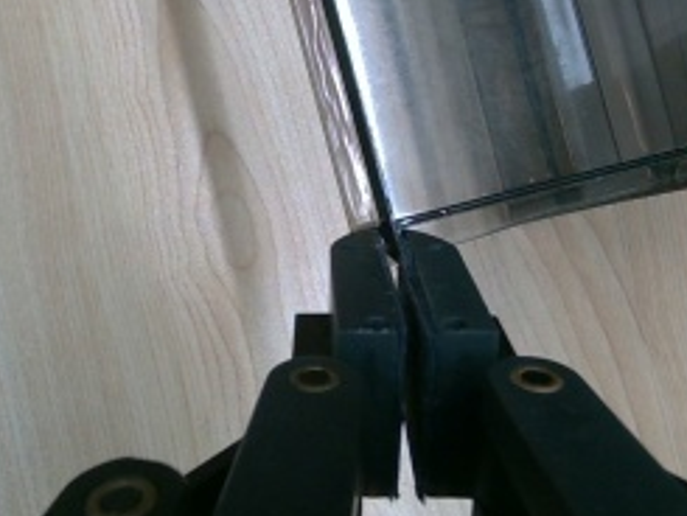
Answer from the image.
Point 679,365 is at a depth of 22 centimetres.
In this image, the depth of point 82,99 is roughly 18 centimetres.
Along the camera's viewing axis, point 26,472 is 18 centimetres out.
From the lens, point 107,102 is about 18 centimetres away.
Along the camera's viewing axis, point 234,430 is 19 centimetres out.
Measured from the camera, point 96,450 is 18 centimetres away.
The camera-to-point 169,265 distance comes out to 19 centimetres.
